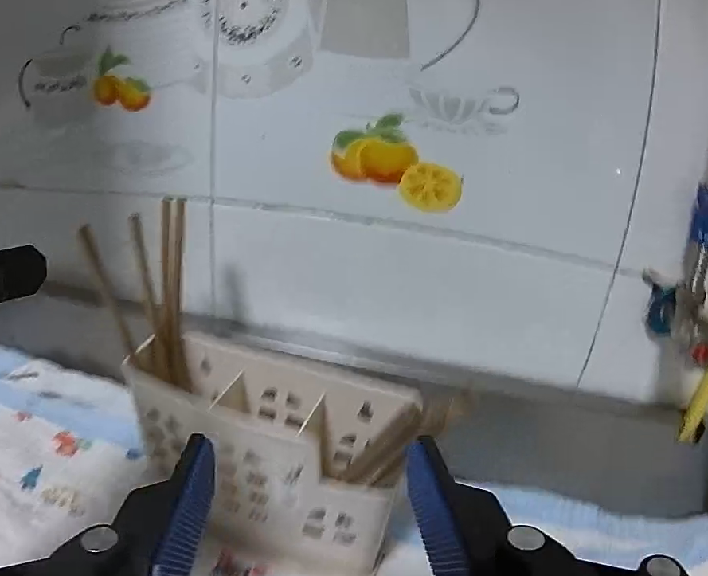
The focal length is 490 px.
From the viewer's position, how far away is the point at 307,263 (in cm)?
39.9

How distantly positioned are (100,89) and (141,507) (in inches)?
16.17

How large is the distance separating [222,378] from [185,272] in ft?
0.420

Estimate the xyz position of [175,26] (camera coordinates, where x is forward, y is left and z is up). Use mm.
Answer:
(341, 139, 217)

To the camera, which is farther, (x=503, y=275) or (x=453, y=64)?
(x=503, y=275)

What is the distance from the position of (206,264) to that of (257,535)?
0.768ft

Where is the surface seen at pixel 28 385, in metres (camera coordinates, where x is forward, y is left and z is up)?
(0.457, 0.366, -0.106)

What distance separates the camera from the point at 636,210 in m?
0.324

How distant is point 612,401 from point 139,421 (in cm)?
38.4

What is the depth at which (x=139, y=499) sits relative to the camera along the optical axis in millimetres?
86

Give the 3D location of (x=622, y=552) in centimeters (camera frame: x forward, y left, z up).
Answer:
(34.6, -24.9, -22.9)

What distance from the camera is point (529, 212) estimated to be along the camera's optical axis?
13.59 inches

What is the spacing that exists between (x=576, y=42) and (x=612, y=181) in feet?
0.339

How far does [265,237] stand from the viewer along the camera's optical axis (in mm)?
399

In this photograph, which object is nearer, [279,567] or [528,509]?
[279,567]

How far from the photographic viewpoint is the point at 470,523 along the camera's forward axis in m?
0.086

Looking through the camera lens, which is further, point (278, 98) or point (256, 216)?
point (256, 216)

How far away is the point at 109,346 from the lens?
44.5 centimetres

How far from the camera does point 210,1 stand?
328 mm

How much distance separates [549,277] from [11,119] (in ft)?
1.764

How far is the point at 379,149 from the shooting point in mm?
352
